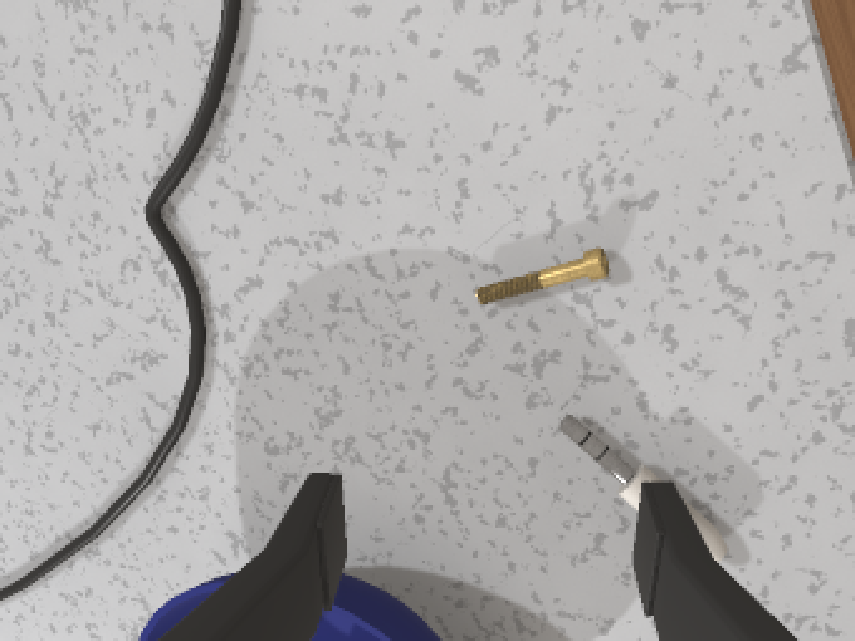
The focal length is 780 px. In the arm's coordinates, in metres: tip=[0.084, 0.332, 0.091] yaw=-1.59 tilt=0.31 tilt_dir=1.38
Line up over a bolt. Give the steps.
Bolt: pixel (549, 277)
Going straight down, the gripper lands at: (611, 328)
Offset right in the image ≈ -0.019 m
Offset up in the image ≈ 0.017 m
Image right, in the arm's axes = (cos(yaw), sin(yaw)) = (cos(-1.59), sin(-1.59)) = (-0.019, -1.000)
Image up, in the arm's axes = (-sin(yaw), cos(yaw)) = (1.000, -0.019)
Move = offset right × image right + offset up × image up = -0.019 × (-0.019, -1.000) + 0.017 × (1.000, -0.019) = (0.017, 0.019) m
Target = tip + move = (0.084, 0.332) + (0.017, 0.019) = (0.101, 0.351) m
Length of the move = √(0.017² + 0.019²) = 0.025 m
Lined up already (within 0.02 m)? 0.025 ≥ 0.02, so no
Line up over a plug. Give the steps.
Plug: pixel (632, 478)
Going straight down, the gripper lands at: (611, 328)
Offset right in the image ≈ 0.013 m
Offset up in the image ≈ -0.048 m
Image right, in the arm's axes = (cos(yaw), sin(yaw)) = (cos(-1.59), sin(-1.59)) = (-0.019, -1.000)
Image up, in the arm's axes = (-sin(yaw), cos(yaw)) = (1.000, -0.019)
Move = offset right × image right + offset up × image up = 0.013 × (-0.019, -1.000) + (-0.048) × (1.000, -0.019) = (-0.048, -0.012) m
Target = tip + move = (0.084, 0.332) + (-0.048, -0.012) = (0.036, 0.320) m
Length of the move = √((-0.048)² + (-0.012)²) = 0.049 m
Lined up already (within 0.02 m)? 0.049 ≥ 0.02, so no
